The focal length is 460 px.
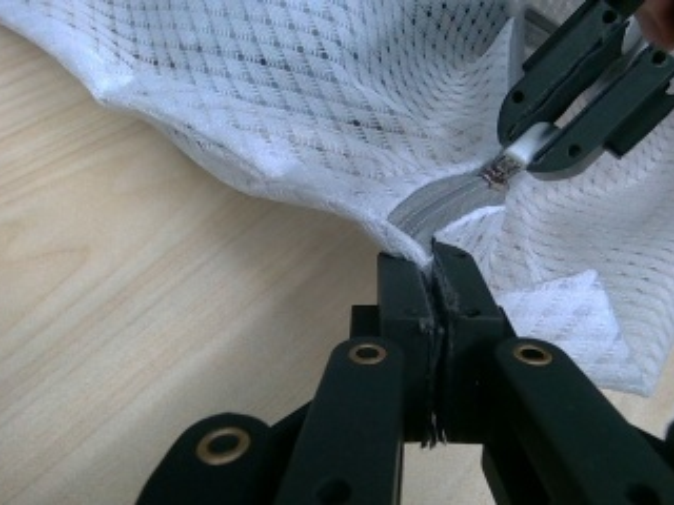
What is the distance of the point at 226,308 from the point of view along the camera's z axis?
148 millimetres

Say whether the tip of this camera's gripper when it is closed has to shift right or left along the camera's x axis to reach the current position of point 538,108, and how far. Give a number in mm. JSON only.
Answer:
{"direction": "right", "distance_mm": 32}

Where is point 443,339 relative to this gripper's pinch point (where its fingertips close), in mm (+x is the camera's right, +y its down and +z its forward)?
(-2, 8, -34)

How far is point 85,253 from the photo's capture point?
152 millimetres

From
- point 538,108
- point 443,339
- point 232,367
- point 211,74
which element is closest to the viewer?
point 443,339

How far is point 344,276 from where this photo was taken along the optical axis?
0.509 feet

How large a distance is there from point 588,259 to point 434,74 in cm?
9.2

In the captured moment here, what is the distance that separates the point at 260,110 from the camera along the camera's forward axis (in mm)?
157

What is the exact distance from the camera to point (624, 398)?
0.470 feet

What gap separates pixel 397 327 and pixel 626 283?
0.118 m

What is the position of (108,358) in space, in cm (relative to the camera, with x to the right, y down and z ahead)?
(-6.6, 3.1, 13.8)

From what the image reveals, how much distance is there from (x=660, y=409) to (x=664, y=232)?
0.066 metres

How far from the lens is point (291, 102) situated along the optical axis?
0.162 meters

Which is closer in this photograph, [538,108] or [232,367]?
[538,108]

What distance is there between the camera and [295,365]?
141 mm

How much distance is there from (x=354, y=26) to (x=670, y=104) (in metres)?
0.106

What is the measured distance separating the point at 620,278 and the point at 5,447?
19.2cm

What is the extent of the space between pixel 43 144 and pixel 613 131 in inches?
7.07

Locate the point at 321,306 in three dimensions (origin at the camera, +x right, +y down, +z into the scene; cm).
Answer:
(-0.5, 1.7, 15.0)

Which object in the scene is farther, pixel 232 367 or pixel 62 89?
pixel 62 89

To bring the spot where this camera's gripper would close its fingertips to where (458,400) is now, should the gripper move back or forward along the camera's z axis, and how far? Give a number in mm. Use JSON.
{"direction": "back", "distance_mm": 37}

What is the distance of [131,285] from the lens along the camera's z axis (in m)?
0.148

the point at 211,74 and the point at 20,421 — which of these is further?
the point at 211,74

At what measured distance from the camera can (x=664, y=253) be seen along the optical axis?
0.157m

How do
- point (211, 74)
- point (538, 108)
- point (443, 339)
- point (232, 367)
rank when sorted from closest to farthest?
point (443, 339), point (538, 108), point (232, 367), point (211, 74)

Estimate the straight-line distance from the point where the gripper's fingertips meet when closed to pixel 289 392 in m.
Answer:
0.055

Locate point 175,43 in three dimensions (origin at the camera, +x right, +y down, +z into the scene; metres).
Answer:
(-0.055, -0.073, 0.164)
